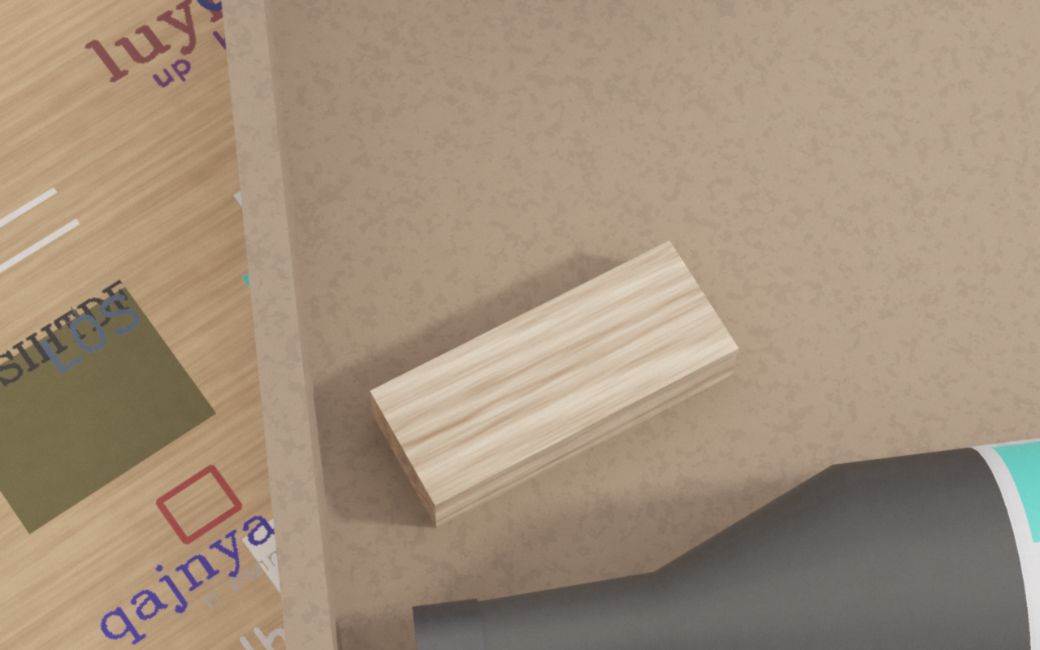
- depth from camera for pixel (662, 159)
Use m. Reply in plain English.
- It's 0.714 meters away.
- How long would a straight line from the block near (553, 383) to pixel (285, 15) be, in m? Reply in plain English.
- About 0.156 meters.
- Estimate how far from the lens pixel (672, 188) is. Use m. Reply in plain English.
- Around 0.710 meters.
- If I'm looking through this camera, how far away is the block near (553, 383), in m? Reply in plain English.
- The camera is 0.663 meters from the block near (553, 383).
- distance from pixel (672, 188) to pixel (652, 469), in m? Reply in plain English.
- It's about 0.090 meters.
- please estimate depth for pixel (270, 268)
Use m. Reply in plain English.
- Pixel (270, 268) sits about 0.619 meters away.
